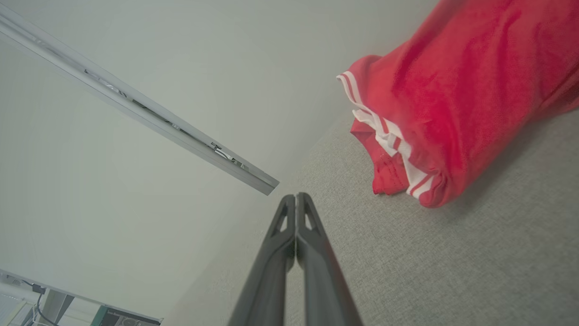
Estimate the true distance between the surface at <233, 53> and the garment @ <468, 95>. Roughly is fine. 464 mm
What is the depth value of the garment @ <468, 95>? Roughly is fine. 155 mm
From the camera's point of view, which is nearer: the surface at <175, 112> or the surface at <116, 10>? the surface at <116, 10>
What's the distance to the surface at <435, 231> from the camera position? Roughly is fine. 163 mm
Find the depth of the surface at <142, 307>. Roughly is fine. 1054 mm
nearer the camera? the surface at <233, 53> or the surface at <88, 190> the surface at <233, 53>
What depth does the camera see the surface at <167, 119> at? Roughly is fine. 570 mm
